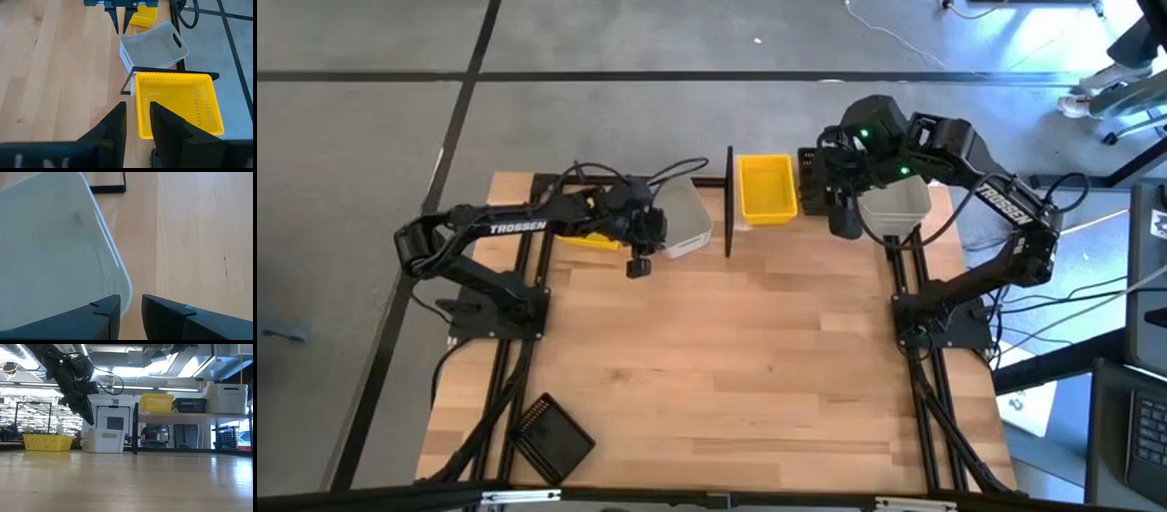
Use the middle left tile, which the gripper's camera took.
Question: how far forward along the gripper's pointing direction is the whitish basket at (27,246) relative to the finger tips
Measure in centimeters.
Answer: Around 13.5 cm

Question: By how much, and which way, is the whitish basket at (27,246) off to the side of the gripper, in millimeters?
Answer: Left 121 mm

